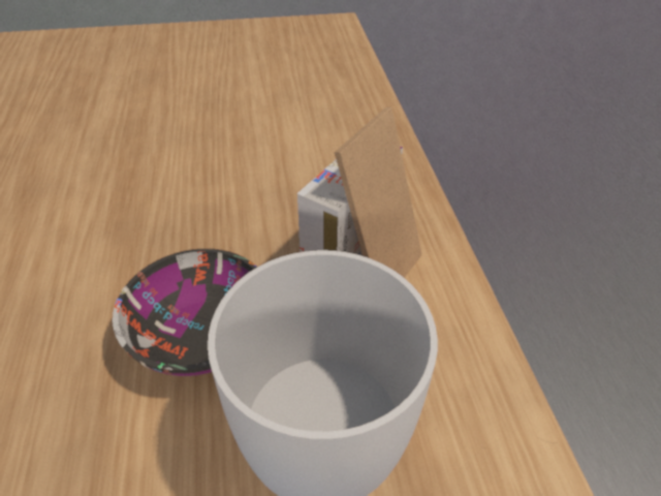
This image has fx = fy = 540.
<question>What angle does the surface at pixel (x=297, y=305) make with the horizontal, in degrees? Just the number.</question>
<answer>87</answer>
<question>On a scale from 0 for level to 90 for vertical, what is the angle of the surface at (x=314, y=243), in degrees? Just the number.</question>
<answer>90</answer>
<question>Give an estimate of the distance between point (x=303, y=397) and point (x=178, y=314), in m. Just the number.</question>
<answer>0.144</answer>
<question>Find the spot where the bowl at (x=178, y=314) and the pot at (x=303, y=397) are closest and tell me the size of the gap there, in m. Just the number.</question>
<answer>0.007</answer>
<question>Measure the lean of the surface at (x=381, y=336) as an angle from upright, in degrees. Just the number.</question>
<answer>4</answer>
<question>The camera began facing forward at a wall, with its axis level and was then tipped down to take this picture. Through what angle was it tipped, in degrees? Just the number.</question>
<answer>45</answer>
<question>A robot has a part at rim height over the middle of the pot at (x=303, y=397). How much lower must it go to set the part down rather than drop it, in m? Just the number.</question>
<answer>0.118</answer>
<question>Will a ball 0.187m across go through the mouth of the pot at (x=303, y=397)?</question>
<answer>No</answer>
